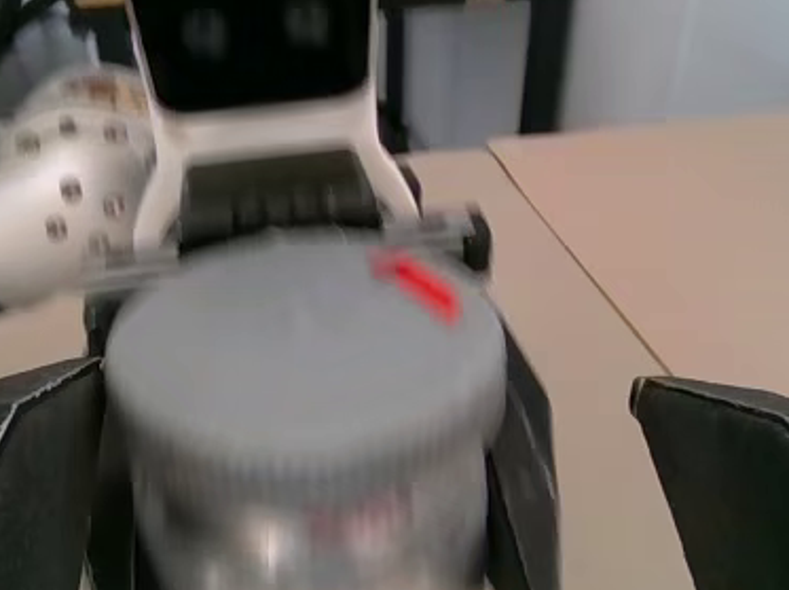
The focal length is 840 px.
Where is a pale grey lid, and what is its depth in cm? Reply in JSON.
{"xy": [297, 371], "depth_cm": 9.2}
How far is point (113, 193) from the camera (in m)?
0.21
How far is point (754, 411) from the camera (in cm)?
8.0
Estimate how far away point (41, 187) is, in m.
0.21
